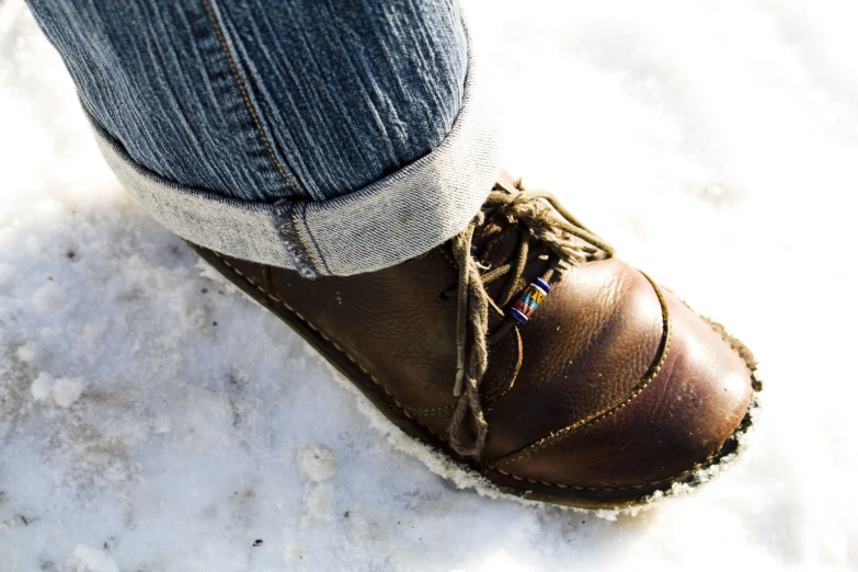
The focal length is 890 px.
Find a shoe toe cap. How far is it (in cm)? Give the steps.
Position in the image: (655, 419)
Opposite edges: (539, 484), (747, 353)
Span in the image = √((747 − 539)² + (484 − 353)²) = 246 px
True span ≈ 10.1 cm
Distance = focal length × true span ÷ span in the image = 890 × 10.1 ÷ 246 = 36.5 cm
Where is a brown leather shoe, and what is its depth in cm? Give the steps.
Position in the image: (526, 354)
Opposite edges: (197, 249), (750, 420)
Span in the image = √((750 − 197)² + (420 − 249)²) = 579 px
True span ≈ 23.5 cm
Distance = focal length × true span ÷ span in the image = 890 × 23.5 ÷ 579 = 36.1 cm
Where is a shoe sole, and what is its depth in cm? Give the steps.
Position in the image: (469, 466)
Opposite edges: (189, 242), (701, 483)
Span in the image = √((701 − 189)² + (483 − 242)²) = 566 px
True span ≈ 24.3 cm
Distance = focal length × true span ÷ span in the image = 890 × 24.3 ÷ 566 = 38.2 cm
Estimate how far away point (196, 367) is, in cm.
40.8
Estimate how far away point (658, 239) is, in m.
0.454
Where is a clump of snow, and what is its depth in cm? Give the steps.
Position in the image: (57, 389)
Opposite edges: (30, 386), (82, 391)
Span in the image = √((82 − 30)² + (391 − 386)²) = 52 px
True span ≈ 2.3 cm
Distance = focal length × true span ÷ span in the image = 890 × 2.3 ÷ 52 = 39.4 cm
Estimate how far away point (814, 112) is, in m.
0.489
